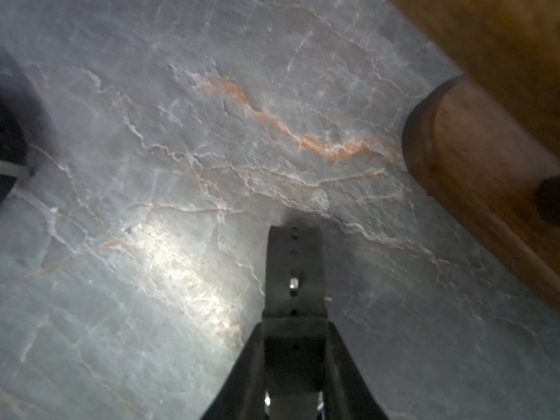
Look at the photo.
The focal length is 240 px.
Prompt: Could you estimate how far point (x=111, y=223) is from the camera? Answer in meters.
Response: 0.116 meters

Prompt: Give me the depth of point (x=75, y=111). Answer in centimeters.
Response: 11.7 centimeters

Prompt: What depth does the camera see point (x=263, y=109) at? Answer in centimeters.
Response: 11.2 centimeters

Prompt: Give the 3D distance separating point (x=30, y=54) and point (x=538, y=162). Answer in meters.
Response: 0.233 meters

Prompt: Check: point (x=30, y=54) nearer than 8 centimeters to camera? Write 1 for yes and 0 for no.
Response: 0

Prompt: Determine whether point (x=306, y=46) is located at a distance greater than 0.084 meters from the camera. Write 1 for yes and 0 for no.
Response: 1

